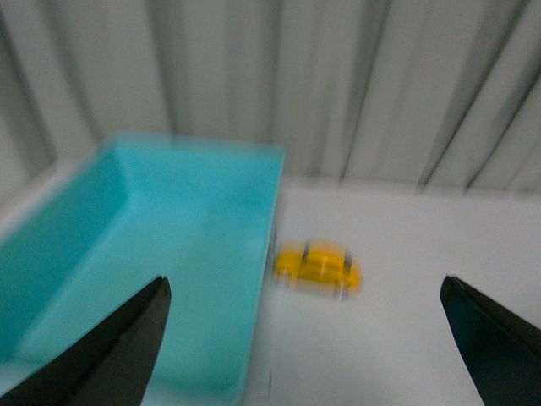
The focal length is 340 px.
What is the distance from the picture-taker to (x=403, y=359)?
13.48 inches

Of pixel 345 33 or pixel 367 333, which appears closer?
pixel 367 333

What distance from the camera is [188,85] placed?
488 mm

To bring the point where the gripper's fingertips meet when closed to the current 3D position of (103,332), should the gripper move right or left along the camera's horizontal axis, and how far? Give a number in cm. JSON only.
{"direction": "left", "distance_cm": 4.6}

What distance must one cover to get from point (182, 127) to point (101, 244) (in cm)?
21.8

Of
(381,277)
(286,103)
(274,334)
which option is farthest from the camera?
(286,103)

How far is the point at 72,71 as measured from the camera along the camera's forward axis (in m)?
0.491

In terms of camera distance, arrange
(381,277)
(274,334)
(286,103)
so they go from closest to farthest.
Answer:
(274,334), (381,277), (286,103)

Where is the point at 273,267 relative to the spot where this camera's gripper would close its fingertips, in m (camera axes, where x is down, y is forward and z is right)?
(0.052, 0.312, -0.005)

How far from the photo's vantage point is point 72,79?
0.496m

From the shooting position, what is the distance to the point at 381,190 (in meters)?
0.573

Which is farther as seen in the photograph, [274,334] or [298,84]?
[298,84]

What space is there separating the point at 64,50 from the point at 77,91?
0.196 ft

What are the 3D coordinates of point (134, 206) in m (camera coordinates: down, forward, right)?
(-0.002, 0.503, -0.202)

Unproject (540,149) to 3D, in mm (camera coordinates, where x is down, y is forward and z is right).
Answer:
(-91, 520, 421)

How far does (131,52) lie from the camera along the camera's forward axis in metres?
0.448

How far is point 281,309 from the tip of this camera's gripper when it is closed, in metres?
0.292

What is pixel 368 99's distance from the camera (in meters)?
0.479

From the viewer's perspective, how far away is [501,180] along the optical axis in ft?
1.882

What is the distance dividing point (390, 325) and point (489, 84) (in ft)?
1.148

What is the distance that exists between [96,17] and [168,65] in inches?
4.05

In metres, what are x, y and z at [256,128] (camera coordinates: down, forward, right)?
(-0.126, 0.532, -0.022)

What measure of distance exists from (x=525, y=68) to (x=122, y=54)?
0.538m

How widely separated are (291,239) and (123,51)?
33.9cm

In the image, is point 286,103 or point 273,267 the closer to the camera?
point 273,267

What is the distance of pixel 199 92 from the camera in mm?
491

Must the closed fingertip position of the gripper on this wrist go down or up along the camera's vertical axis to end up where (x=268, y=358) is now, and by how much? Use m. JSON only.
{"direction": "down", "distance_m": 0.128}
